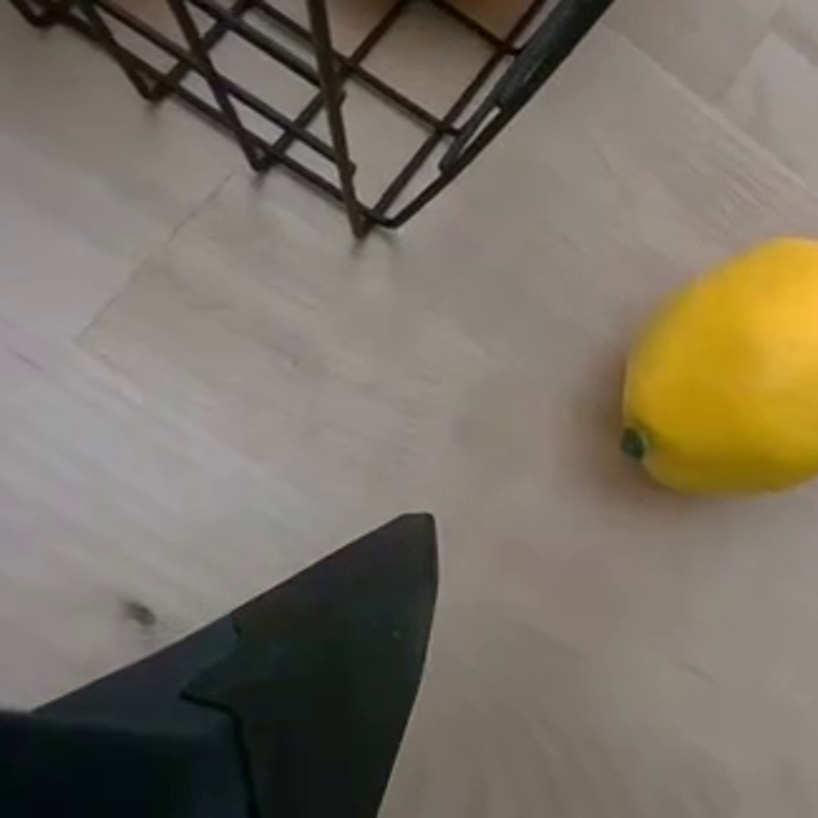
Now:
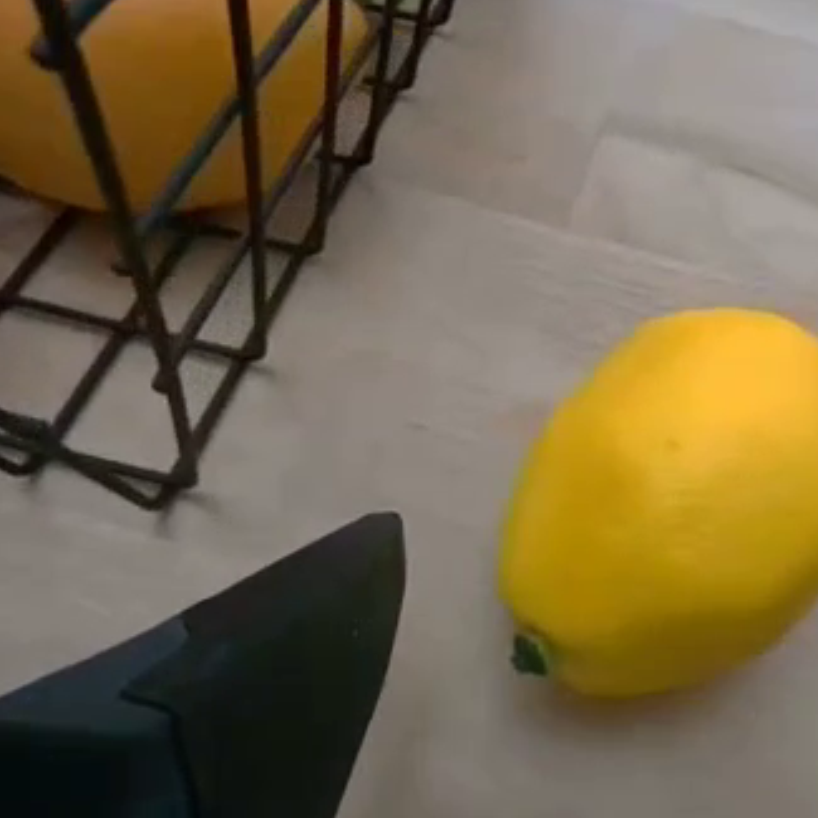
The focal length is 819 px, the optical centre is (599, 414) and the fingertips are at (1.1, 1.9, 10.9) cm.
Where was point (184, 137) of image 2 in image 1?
out of view
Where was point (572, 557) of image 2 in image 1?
[693, 392]
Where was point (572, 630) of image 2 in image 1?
[676, 438]
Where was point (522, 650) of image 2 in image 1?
[630, 438]
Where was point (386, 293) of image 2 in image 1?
[562, 108]
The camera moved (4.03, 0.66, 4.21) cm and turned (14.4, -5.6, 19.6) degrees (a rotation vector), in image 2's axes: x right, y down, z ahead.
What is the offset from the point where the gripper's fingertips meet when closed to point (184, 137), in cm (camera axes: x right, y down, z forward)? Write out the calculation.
Match in image 1: out of view, so can't triangulate
Depth ≈ 14.5 cm
Right of the camera = (x − centre x) × depth / focal length = (184 − 599) × 14.5 / 819 = -7.3 cm
Down from the camera = (y − centre y) × depth / focal length = (137 − 414) × 14.5 / 819 = -4.9 cm
Offset = (right, down, depth) − fingertips = (-7.3, -4.9, 14.5) − (1.1, 1.9, 10.9) = (-8.4, -6.8, 3.6) cm
Between the fingers? no
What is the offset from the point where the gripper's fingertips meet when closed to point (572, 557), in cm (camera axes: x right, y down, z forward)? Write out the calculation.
Match in image 1: (693, 392)
Lens distortion: small
Corrected for the turn = (693, 392) rotated by (-14.4, 5.6, -19.6) degrees = (799, 552)
Disparity in x = 799 − 572 = 227 px
Pixels from centre = 799 − 599 = 200 px
Depth = (focal length × move right − pixels from centre × move ahead) / disparity = (819 × 4.03 − 200 × 4.21) / 227 = (3300.57 − 842) / 227 = 2458.57 / 227 = 10.8 cm
Right of the camera = (x − centre x) × depth / focal length = (572 − 599) × 10.8 / 819 = -0.4 cm
Down from the camera = (y − centre y) × depth / focal length = (557 − 414) × 10.8 / 819 = 1.9 cm
Offset = (right, down, depth) − fingertips = (-0.4, 1.9, 10.8) − (1.1, 1.9, 10.9) = (-1.5, 0.0, -0.1) cm
Between the fingers? yes
